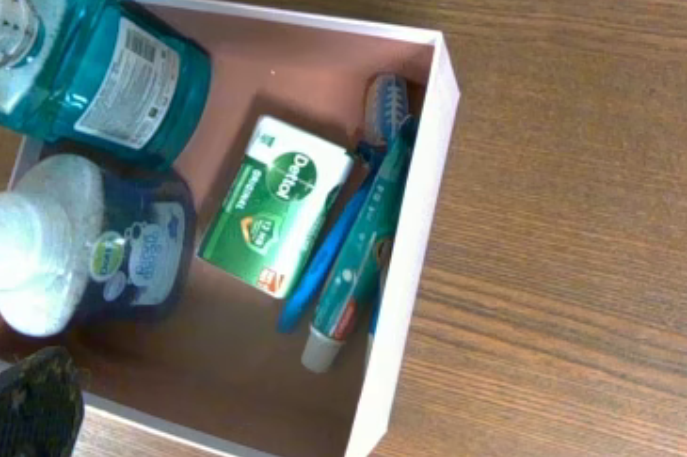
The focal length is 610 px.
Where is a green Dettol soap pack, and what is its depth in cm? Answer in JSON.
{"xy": [256, 245], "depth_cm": 32.5}
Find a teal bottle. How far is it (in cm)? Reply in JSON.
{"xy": [95, 76], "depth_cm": 28.2}
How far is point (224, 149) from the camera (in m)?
0.37
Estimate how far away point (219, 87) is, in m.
0.38
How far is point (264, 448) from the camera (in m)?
0.26
